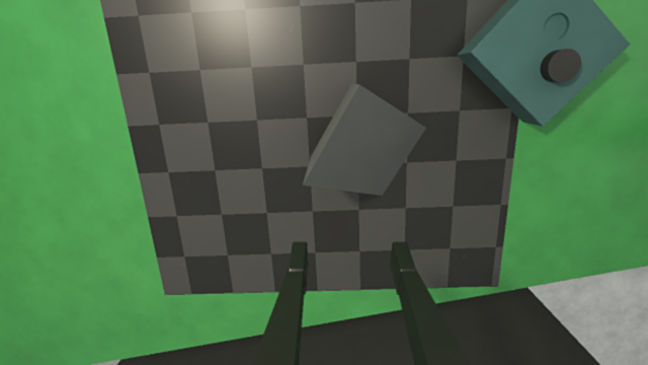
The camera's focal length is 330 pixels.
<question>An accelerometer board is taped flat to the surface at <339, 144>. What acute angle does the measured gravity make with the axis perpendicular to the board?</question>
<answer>49 degrees</answer>
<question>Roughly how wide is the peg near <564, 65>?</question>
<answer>3 centimetres</answer>
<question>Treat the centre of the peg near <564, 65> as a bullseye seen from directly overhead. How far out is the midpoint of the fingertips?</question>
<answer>22 centimetres</answer>
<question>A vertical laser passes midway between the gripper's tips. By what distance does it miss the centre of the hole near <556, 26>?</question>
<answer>23 centimetres</answer>
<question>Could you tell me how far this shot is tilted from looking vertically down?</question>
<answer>17 degrees</answer>
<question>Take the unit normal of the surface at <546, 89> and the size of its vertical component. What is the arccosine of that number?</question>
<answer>0 degrees</answer>
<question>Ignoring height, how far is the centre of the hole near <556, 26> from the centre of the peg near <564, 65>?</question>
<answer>3 centimetres</answer>
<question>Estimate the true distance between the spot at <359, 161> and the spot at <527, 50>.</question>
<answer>18 centimetres</answer>
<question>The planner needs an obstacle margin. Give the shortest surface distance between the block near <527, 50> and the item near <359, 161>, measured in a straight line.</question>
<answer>7 centimetres</answer>
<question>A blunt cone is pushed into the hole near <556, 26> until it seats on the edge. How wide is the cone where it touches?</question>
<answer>2 centimetres</answer>
